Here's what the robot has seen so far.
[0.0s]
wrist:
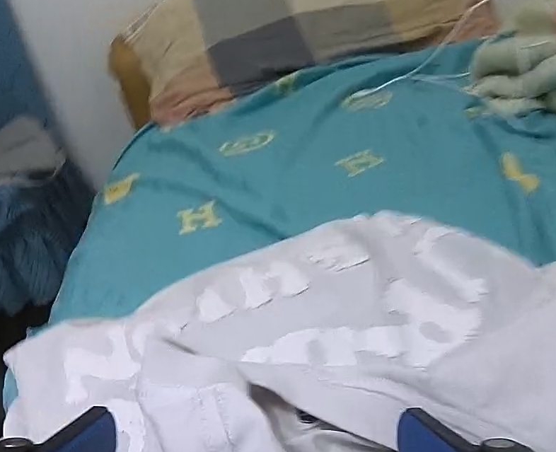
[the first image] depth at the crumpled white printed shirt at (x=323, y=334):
25.9 centimeters
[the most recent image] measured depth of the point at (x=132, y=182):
67.9 centimeters
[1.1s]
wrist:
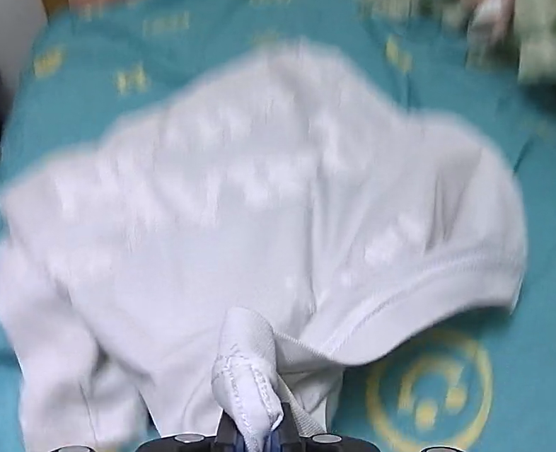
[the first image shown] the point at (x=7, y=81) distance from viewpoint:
108.8 centimeters
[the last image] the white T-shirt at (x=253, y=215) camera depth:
29.7 centimeters
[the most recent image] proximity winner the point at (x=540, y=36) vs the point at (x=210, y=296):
The point at (x=210, y=296)
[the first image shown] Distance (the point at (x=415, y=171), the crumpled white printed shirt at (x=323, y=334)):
28.5 centimeters
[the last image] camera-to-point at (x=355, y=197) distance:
30.9 centimeters
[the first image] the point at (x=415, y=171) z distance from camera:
50.0 centimeters
